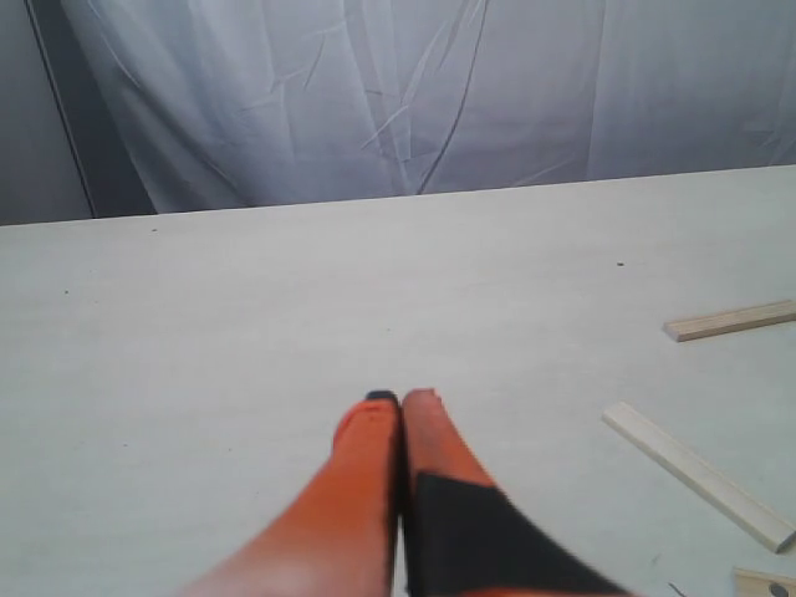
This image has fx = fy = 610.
the wooden stick at (748,513) height off gripper centerline, wrist view	157 millimetres down
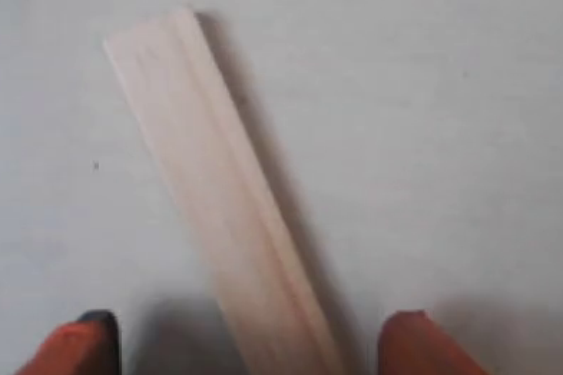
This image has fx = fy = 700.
the wooden stick at (162,62) height off gripper centerline, wrist view	45 millimetres up
